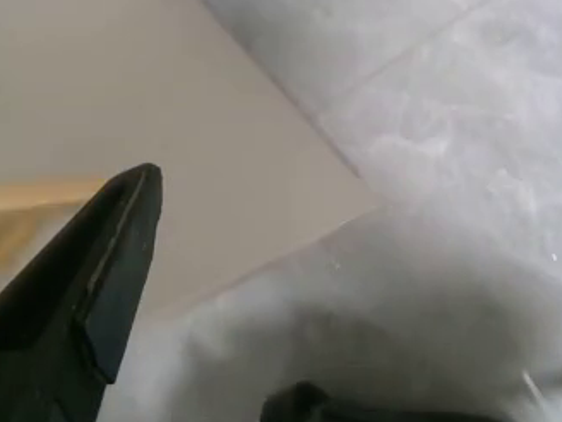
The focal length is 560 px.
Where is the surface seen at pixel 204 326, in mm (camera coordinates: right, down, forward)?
(-112, 173, 854)

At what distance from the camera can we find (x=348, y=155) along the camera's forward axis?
743mm

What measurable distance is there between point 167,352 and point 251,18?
51.2 centimetres

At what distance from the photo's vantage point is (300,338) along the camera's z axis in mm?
805

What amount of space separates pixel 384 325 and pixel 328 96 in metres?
0.320

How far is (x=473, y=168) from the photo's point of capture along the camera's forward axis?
0.681 metres

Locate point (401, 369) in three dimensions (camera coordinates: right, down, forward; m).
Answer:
(0.169, 0.220, 0.762)

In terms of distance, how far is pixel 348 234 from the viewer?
75.7 centimetres

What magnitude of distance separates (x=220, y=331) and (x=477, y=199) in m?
0.421

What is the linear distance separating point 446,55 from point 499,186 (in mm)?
176

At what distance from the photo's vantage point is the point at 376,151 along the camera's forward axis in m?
0.725

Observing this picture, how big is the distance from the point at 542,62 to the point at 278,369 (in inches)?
21.69

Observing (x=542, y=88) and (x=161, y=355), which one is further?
(x=161, y=355)

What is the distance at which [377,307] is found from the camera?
2.489 feet

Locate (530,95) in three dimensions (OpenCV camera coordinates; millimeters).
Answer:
(303, -141, 645)

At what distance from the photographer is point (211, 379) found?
86.0cm

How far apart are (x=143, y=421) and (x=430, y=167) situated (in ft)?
1.987

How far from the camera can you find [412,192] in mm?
715

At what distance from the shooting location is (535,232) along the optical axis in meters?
0.668
